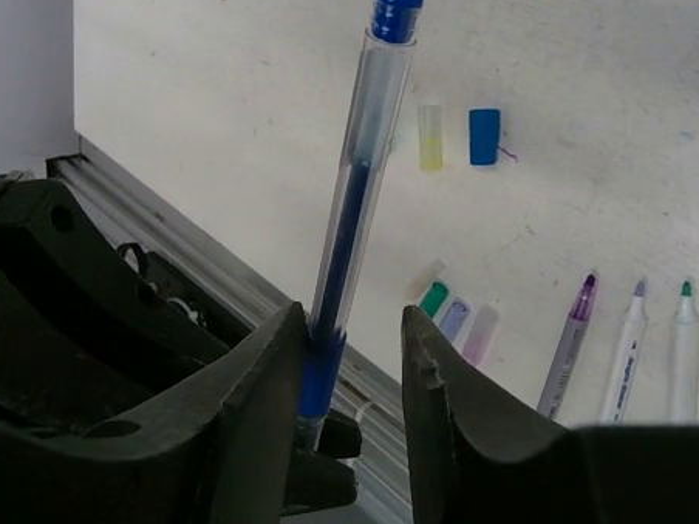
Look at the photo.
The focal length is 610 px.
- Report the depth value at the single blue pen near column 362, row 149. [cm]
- 11.5 centimetres
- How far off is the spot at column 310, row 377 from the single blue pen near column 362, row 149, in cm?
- 6.8 centimetres
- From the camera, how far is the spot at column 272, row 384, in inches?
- 4.2 inches
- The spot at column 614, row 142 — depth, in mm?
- 297 millimetres
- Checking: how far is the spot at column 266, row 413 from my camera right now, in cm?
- 10.2 centimetres
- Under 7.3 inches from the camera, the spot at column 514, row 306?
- No
